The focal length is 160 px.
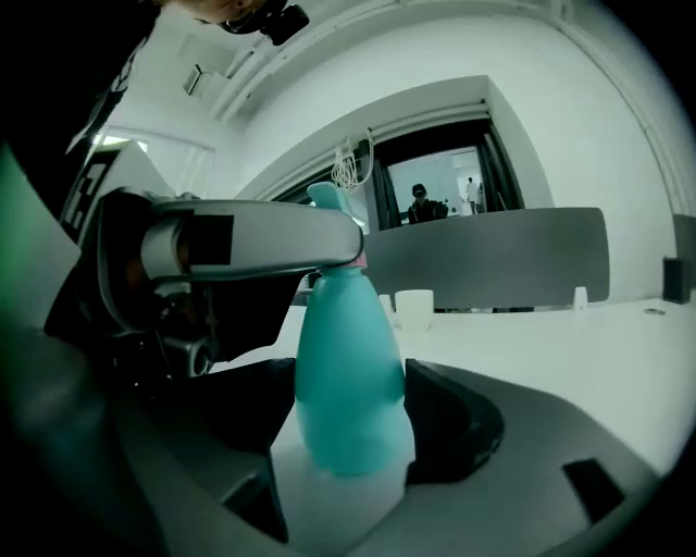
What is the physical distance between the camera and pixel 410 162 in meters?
1.014

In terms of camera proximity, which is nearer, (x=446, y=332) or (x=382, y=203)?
(x=446, y=332)

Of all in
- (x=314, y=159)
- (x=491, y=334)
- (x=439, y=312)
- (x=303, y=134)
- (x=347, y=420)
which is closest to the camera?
(x=347, y=420)

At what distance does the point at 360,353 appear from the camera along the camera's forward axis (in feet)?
0.223

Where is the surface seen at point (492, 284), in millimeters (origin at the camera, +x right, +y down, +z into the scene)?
(346, 10, 324)

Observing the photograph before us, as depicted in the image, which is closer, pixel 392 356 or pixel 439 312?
pixel 392 356

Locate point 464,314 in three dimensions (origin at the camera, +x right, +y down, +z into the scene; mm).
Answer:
(297, 89, 367)

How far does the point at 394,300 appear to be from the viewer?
18.82 inches

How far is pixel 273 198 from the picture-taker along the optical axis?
1.308m

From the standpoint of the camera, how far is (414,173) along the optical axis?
39.98 inches

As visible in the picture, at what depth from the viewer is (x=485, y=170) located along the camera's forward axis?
0.712 meters

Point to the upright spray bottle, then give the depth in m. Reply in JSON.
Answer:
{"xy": [346, 354], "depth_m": 0.067}

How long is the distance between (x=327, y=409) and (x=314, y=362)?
0.024 m

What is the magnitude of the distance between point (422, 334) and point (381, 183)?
0.922 metres

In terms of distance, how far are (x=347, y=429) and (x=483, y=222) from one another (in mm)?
463

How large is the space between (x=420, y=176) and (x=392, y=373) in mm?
1308

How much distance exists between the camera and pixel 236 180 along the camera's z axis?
1.336 meters

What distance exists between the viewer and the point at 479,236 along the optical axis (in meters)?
0.329
